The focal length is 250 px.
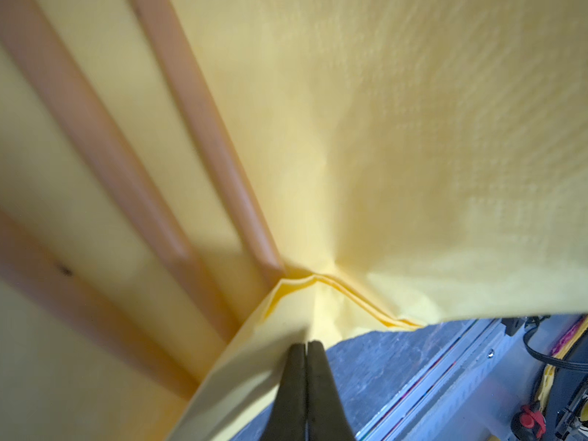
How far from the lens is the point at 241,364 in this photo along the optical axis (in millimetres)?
84

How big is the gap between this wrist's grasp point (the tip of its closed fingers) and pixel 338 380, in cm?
5.4

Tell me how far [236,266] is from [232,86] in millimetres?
48

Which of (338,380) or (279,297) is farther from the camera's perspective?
(338,380)

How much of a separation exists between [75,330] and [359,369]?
0.433ft

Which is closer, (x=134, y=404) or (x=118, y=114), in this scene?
(x=118, y=114)

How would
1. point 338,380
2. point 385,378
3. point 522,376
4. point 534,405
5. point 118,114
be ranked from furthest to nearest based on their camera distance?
point 534,405 > point 522,376 > point 385,378 > point 338,380 > point 118,114

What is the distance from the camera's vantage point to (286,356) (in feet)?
0.30

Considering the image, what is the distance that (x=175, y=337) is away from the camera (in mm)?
78

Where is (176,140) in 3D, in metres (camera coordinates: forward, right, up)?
(0.061, -0.028, 0.018)

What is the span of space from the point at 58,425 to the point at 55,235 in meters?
0.05

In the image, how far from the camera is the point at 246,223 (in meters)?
0.07

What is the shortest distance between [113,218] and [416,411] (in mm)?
253

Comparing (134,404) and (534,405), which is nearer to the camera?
(134,404)

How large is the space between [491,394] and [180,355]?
41.4cm

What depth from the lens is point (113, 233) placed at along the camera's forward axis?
6.2cm

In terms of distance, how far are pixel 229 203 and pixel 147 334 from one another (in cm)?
4.3

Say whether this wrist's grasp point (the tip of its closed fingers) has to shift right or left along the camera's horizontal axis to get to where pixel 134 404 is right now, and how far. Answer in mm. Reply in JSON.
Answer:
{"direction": "left", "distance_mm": 51}

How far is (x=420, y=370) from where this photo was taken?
18.4 cm

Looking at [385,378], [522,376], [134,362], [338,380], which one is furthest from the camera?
[522,376]

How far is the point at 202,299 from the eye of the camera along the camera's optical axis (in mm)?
78

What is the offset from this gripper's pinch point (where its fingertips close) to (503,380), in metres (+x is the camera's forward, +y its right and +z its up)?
(0.229, 0.277, -0.149)

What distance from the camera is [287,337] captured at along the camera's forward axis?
89 mm

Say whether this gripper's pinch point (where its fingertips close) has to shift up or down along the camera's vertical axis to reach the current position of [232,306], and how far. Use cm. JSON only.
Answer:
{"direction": "up", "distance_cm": 2.3}

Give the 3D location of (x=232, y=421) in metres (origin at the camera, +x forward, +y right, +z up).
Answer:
(0.093, -0.023, -0.069)

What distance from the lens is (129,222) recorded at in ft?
0.21

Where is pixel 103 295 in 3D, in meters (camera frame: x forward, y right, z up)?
(0.065, -0.049, -0.018)
